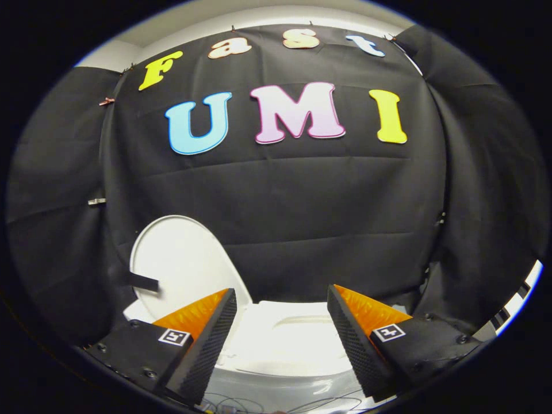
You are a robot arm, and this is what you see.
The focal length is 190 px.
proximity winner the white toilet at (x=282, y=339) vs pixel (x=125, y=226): The white toilet at (x=282, y=339)
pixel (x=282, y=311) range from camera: 53.6 cm
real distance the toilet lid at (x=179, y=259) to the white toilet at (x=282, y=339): 42.7 cm
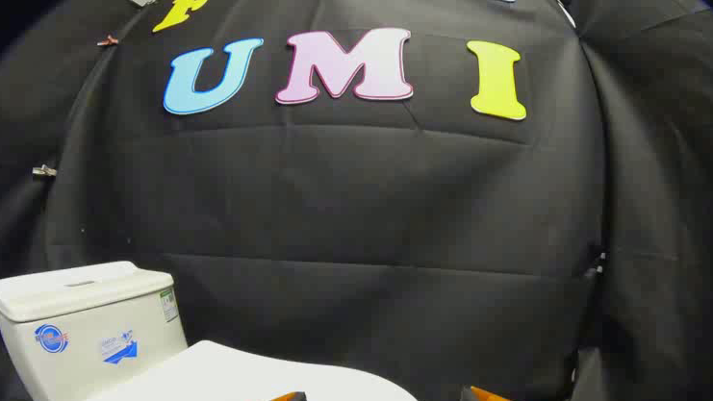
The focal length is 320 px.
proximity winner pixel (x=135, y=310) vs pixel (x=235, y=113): Pixel (x=135, y=310)
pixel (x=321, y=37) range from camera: 85.0 cm
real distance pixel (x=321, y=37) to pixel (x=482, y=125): 56.3 cm
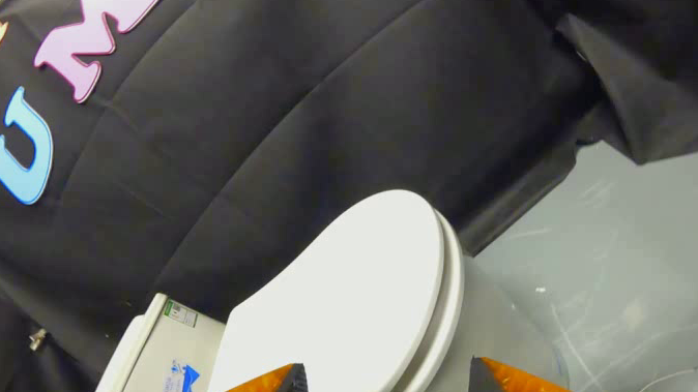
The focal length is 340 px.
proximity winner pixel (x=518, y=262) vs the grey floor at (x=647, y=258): The grey floor at (x=647, y=258)
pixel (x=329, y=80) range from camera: 67.5 cm
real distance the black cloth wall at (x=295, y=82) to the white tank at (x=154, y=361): 62.9 cm
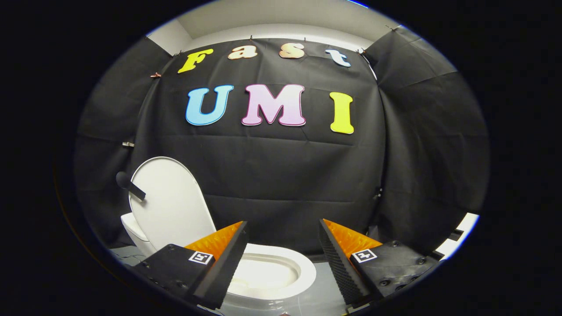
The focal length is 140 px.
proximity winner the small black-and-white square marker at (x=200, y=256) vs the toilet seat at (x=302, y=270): The small black-and-white square marker
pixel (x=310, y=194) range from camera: 80.0 cm
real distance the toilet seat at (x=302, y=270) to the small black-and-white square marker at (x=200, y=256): 48.4 cm
